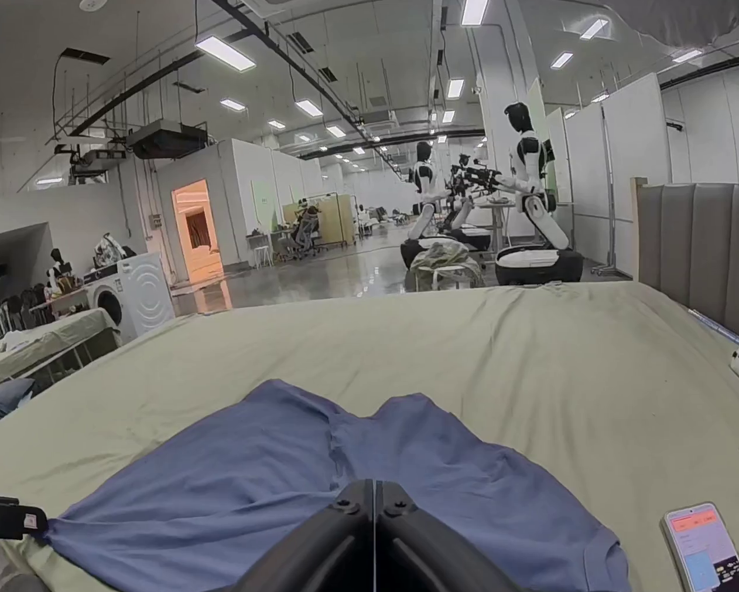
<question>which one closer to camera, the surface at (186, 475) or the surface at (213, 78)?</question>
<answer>the surface at (186, 475)</answer>
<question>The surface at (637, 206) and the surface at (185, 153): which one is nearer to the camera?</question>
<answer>the surface at (637, 206)</answer>
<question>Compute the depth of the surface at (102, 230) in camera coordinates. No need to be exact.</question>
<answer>6.0 metres</answer>
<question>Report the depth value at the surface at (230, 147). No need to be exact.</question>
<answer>6.8 metres</answer>
